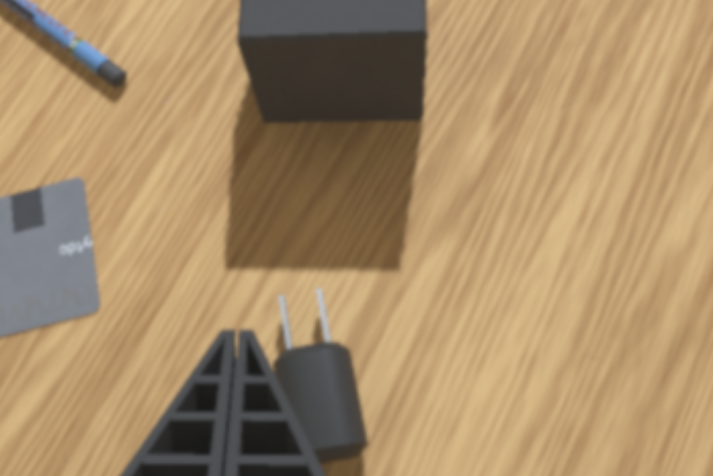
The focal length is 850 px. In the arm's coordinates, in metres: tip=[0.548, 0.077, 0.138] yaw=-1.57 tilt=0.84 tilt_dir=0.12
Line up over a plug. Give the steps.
Plug: at (322, 392)
Going straight down, the gripper lands at: (292, 423)
Offset right in the image ≈ 0.010 m
Offset up in the image ≈ 0.009 m
Image right, in the arm's axes = (cos(yaw), sin(yaw)) = (cos(-1.57), sin(-1.57)) = (0.001, -1.000)
Image up, in the arm's axes = (-sin(yaw), cos(yaw)) = (1.000, 0.001)
Move = offset right * image right + offset up * image up = 0.010 * (0.001, -1.000) + 0.009 * (1.000, 0.001) = (0.009, -0.010) m
Target = tip + move = (0.548, 0.077) + (0.009, -0.010) = (0.557, 0.067) m
Length of the move = sqrt(0.009^2 + (-0.010)^2) = 0.013 m
Lined up to begin with (within 0.02 m)? 0.013 < 0.02, so yes
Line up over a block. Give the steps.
Block: at (334, 11)
Going straight down, the gripper lands at: (292, 423)
Offset right in the image ≈ 0.019 m
Offset up in the image ≈ 0.119 m
Image right, in the arm's axes = (cos(yaw), sin(yaw)) = (cos(-1.57), sin(-1.57)) = (0.001, -1.000)
Image up, in the arm's axes = (-sin(yaw), cos(yaw)) = (1.000, 0.001)
Move = offset right * image right + offset up * image up = 0.019 * (0.001, -1.000) + 0.119 * (1.000, 0.001) = (0.119, -0.019) m
Target = tip + move = (0.548, 0.077) + (0.119, -0.019) = (0.667, 0.058) m
Length of the move = sqrt(0.119^2 + (-0.019)^2) = 0.121 m
Lined up to begin with (within 0.02 m)? 0.121 >= 0.02, so no
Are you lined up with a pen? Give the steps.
Pen: at (48, 25)
Going straight down, the gripper lands at: (292, 423)
Offset right in the image ≈ -0.101 m
Offset up in the image ≈ 0.158 m
Image right, in the arm's axes = (cos(yaw), sin(yaw)) = (cos(-1.57), sin(-1.57)) = (0.001, -1.000)
Image up, in the arm's axes = (-sin(yaw), cos(yaw)) = (1.000, 0.001)
Move = offset right * image right + offset up * image up = -0.101 * (0.001, -1.000) + 0.158 * (1.000, 0.001) = (0.158, 0.101) m
Target = tip + move = (0.548, 0.077) + (0.158, 0.101) = (0.706, 0.178) m
Length of the move = sqrt(0.158^2 + 0.101^2) = 0.188 m
Lined up (within 0.02 m)? 0.188 >= 0.02, so no
